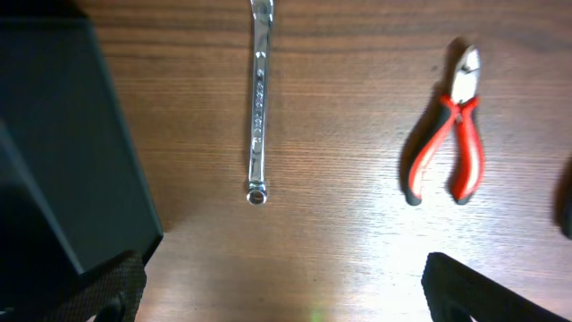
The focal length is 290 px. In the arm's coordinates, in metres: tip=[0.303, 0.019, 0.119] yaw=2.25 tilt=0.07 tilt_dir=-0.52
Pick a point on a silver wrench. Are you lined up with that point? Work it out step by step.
Silver wrench: at (261, 97)
Where the gripper would land: (295, 130)
Error right in the picture ≈ -0.024 m
Error up in the picture ≈ 0.024 m
Picture right, in the arm's axes = (cos(yaw), sin(yaw)) = (cos(2.25), sin(2.25)) = (-0.628, 0.778)
Picture up, in the arm's axes = (-sin(yaw), cos(yaw)) = (-0.778, -0.628)
Move = error right × picture right + error up × picture up = -0.024 × (-0.628, 0.778) + 0.024 × (-0.778, -0.628) = (-0.004, -0.034) m
New position = tip + move = (0.303, 0.019) + (-0.004, -0.034) = (0.299, -0.015) m
Length of the move = √((-0.004)² + (-0.034)²) = 0.034 m
Lined up (within 0.02 m)? 0.034 ≥ 0.02, so no
